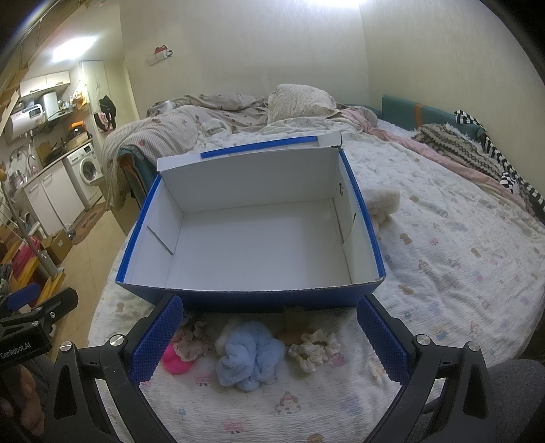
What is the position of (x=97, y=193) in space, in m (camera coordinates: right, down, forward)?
(-2.455, -0.613, 2.166)

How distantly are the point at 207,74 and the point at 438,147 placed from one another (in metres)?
1.688

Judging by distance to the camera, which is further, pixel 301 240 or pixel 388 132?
pixel 388 132

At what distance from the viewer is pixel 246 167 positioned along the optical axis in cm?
34.8

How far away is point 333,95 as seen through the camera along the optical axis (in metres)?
1.463

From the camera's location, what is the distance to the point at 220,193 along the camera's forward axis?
39.6 centimetres

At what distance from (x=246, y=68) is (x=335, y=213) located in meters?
1.609

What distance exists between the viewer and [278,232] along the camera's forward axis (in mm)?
379

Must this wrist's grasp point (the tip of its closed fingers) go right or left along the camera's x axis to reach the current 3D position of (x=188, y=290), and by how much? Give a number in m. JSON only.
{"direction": "left", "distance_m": 0.090}

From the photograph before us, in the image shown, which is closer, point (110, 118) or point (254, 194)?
point (254, 194)

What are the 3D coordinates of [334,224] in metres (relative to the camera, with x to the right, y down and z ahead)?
(0.115, -0.022, 0.370)

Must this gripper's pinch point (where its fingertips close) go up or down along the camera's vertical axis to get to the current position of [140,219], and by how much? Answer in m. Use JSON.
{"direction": "up", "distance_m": 0.063}

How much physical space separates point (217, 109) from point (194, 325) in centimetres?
157.9

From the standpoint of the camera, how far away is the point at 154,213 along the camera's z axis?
325 millimetres

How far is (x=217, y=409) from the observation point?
0.185 metres

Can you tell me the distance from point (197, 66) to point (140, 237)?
169.7 cm

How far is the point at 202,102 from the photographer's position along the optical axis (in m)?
1.312

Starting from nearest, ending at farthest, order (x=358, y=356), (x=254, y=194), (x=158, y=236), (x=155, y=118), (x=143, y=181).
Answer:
(x=358, y=356)
(x=158, y=236)
(x=254, y=194)
(x=143, y=181)
(x=155, y=118)

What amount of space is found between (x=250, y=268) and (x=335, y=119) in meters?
1.051

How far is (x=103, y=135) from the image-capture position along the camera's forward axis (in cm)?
212.4

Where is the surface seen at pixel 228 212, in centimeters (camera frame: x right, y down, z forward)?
(-8.7, -4.9, 42.4)

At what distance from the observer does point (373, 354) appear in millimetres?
216

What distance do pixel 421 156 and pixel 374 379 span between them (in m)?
0.859

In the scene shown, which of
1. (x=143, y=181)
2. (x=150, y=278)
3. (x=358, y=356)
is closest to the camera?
(x=358, y=356)

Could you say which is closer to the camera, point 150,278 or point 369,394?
point 369,394

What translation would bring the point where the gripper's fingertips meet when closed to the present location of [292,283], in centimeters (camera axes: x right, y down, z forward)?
(3.2, 3.7, 19.1)

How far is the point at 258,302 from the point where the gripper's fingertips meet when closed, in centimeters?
11.7
